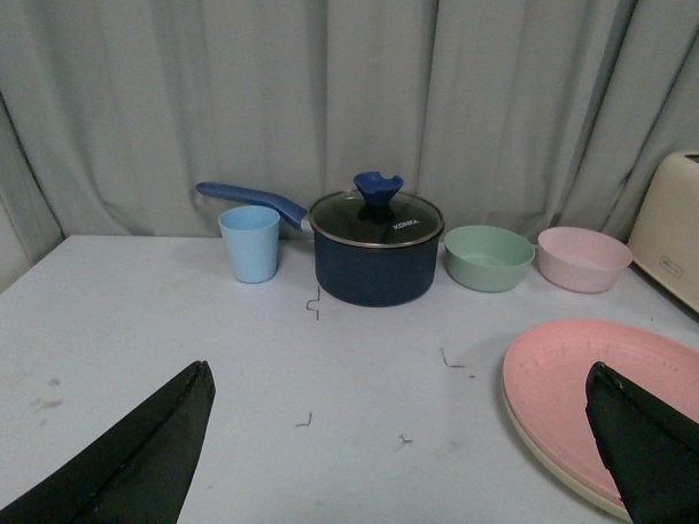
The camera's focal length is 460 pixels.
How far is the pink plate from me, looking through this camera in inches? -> 17 inches
